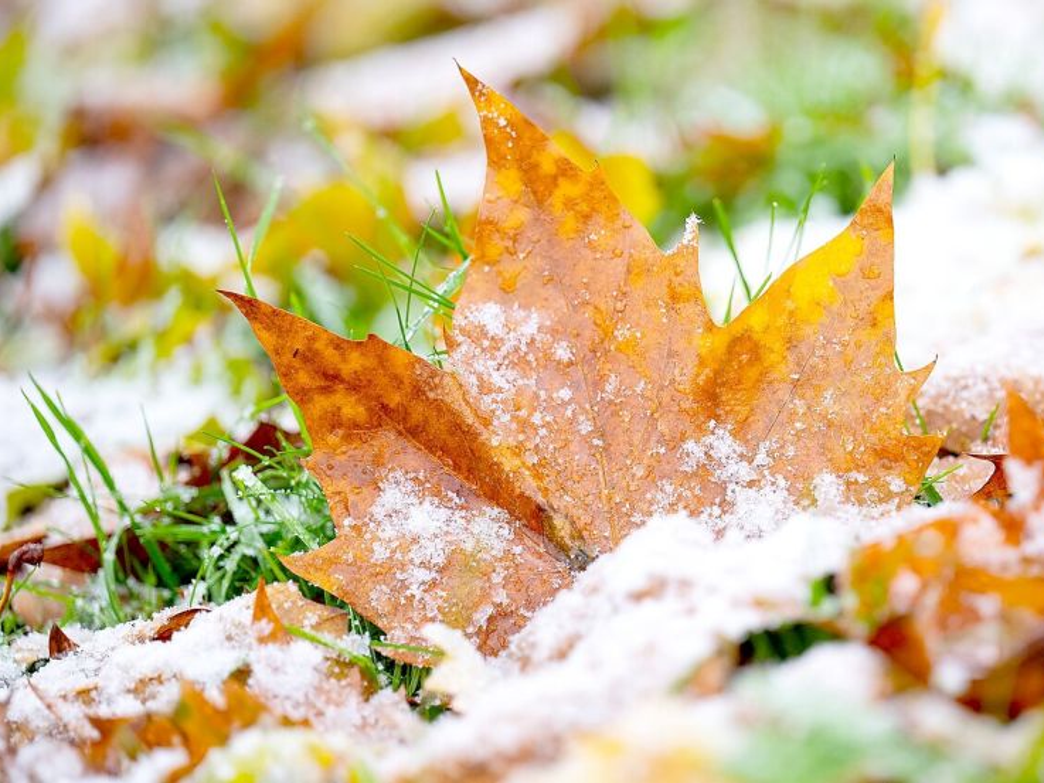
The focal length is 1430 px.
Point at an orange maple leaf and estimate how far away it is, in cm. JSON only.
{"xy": [584, 397], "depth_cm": 26.9}
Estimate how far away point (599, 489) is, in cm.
26.6
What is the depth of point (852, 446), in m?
0.26
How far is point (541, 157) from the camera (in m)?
0.27
